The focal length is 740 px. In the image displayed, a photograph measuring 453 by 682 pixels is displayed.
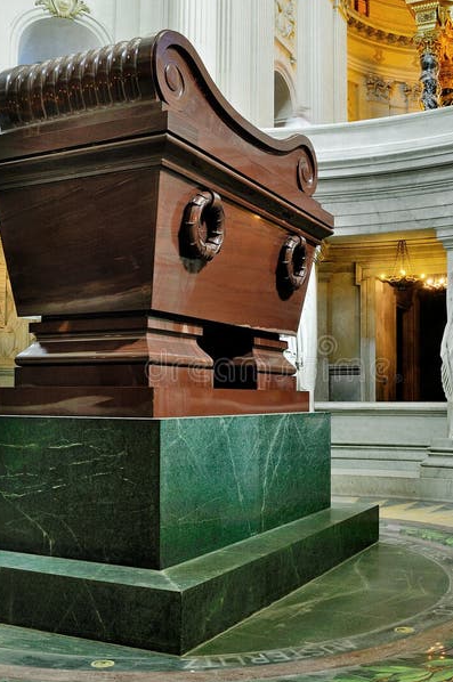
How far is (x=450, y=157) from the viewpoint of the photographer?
8660 millimetres

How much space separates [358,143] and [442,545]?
6719 mm

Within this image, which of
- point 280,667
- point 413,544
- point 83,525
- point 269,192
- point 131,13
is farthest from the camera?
point 131,13

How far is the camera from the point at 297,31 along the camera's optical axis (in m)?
17.3

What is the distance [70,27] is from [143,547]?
1243cm

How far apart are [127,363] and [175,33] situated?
124 cm

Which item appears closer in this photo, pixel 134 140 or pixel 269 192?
pixel 134 140

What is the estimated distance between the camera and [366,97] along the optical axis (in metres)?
20.9

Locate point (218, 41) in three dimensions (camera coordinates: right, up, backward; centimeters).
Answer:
(-12, 505, -1259)

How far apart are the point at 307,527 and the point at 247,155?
1.78m

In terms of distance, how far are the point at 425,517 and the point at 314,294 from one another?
13.0 feet

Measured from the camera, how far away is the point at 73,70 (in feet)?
9.51

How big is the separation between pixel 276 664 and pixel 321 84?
16.6 m

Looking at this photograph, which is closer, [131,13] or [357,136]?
[357,136]

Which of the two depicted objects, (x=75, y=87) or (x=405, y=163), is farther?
(x=405, y=163)

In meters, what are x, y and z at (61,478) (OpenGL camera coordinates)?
(-0.62, -0.52, -2.81)

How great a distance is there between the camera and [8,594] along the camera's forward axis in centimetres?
269

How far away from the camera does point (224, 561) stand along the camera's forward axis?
8.96ft

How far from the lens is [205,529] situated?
2848mm

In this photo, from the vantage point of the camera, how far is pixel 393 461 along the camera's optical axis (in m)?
8.70

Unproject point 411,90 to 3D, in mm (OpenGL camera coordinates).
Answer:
(5435, 7354, -21518)

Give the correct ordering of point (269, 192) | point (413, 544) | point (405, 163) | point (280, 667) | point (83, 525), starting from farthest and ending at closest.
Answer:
point (405, 163)
point (413, 544)
point (269, 192)
point (83, 525)
point (280, 667)

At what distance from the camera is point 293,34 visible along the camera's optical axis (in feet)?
56.0
